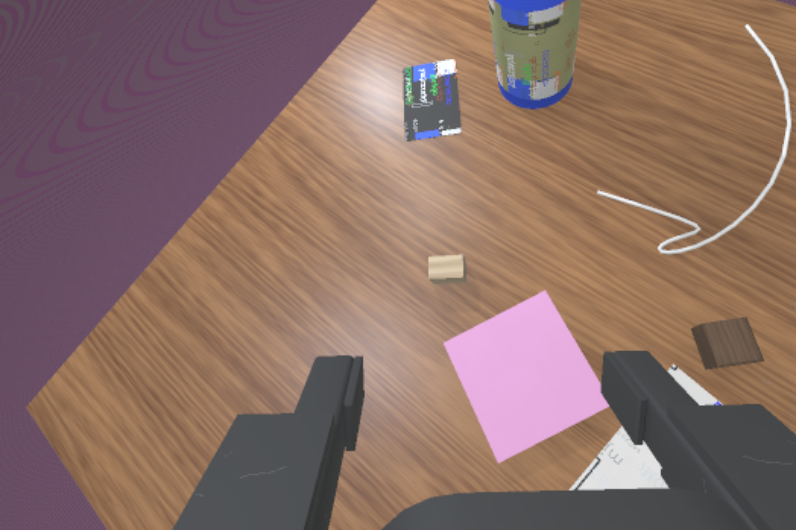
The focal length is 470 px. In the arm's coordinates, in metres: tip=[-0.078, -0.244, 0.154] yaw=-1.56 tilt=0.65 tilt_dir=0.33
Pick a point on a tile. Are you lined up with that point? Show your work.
Tile: pixel (524, 375)
Where the gripper would land if lowered straight down: (514, 387)
Error right in the image ≈ 0.008 m
Error up in the image ≈ 0.007 m
Image right, in the arm's axes = (cos(yaw), sin(yaw)) = (cos(-1.56), sin(-1.56)) = (0.011, -1.000)
Image up, in the arm's axes = (-sin(yaw), cos(yaw)) = (1.000, 0.011)
Move = error right × image right + error up × image up = 0.008 × (0.011, -1.000) + 0.007 × (1.000, 0.011) = (0.007, -0.008) m
New position = tip + move = (-0.078, -0.244) + (0.007, -0.008) = (-0.071, -0.252) m
Distance to move = √(0.007² + (-0.008)²) = 0.011 m
Lined up (within 0.02 m)? 0.011 < 0.02, so yes
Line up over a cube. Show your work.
Cube: pixel (726, 343)
Where the gripper would land if lowered straight down: (514, 387)
Error right in the image ≈ 0.136 m
Error up in the image ≈ 0.022 m
Image right, in the arm's axes = (cos(yaw), sin(yaw)) = (cos(-1.56), sin(-1.56)) = (0.011, -1.000)
Image up, in the arm's axes = (-sin(yaw), cos(yaw)) = (1.000, 0.011)
Move = error right × image right + error up × image up = 0.136 × (0.011, -1.000) + 0.022 × (1.000, 0.011) = (0.023, -0.136) m
New position = tip + move = (-0.078, -0.244) + (0.023, -0.136) = (-0.055, -0.380) m
Distance to move = √(0.023² + (-0.136)²) = 0.138 m
Lined up before the move (within 0.02 m)? 0.138 ≥ 0.02, so no
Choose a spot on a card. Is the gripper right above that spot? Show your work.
Card: pixel (430, 100)
Where the gripper would land if lowered straight down: (514, 387)
Error right in the image ≈ -0.055 m
Error up in the image ≈ 0.258 m
Image right, in the arm's axes = (cos(yaw), sin(yaw)) = (cos(-1.56), sin(-1.56)) = (0.011, -1.000)
Image up, in the arm's axes = (-sin(yaw), cos(yaw)) = (1.000, 0.011)
Move = error right × image right + error up × image up = -0.055 × (0.011, -1.000) + 0.258 × (1.000, 0.011) = (0.257, 0.058) m
New position = tip + move = (-0.078, -0.244) + (0.257, 0.058) = (0.179, -0.186) m
Distance to move = √(0.257² + 0.058²) = 0.263 m
Lined up (within 0.02 m)? 0.263 ≥ 0.02, so no
